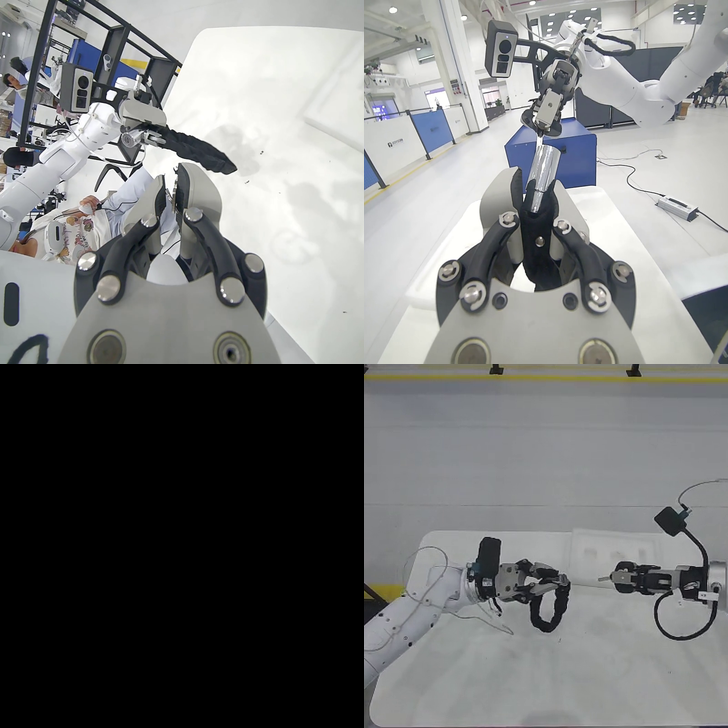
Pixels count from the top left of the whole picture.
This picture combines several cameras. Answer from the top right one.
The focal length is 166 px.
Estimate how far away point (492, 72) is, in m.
0.246
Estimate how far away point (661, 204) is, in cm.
138.5
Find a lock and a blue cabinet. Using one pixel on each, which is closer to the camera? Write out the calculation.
Lock: at (542, 172), depth: about 12.5 cm
Blue cabinet: at (574, 155), depth: about 72.9 cm
Comparison: 12.5 < 72.9
Answer: lock
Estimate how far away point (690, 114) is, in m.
4.253
